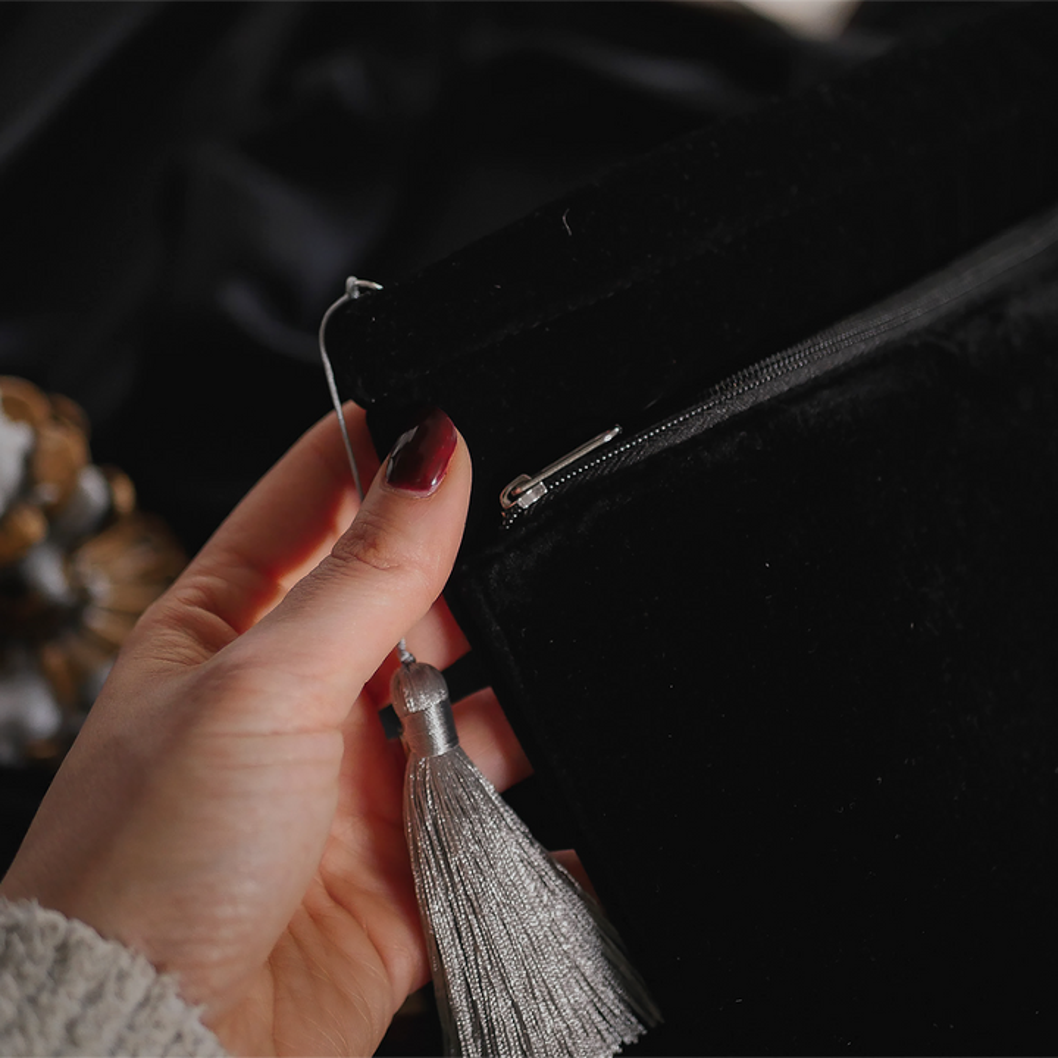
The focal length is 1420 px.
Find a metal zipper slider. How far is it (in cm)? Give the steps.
Pixel: (537, 482)
Edges: (500, 506), (619, 426)
Apparent size = √((619 - 500)² + (506 - 426)²) = 143 px
Actual size ≈ 2.5 cm
Depth = focal length × actual size / apparent size = 1420 × 2.5 / 143 = 24.8 cm
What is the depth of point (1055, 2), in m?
0.305
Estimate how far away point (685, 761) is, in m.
0.254
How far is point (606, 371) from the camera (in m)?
0.258
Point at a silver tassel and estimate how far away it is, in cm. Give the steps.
Pixel: (504, 908)
Edges: (393, 679), (578, 1055)
Apparent size = √((578 - 393)² + (1055 - 679)²) = 419 px
Actual size ≈ 7.5 cm
Depth = focal length × actual size / apparent size = 1420 × 7.5 / 419 = 25.4 cm
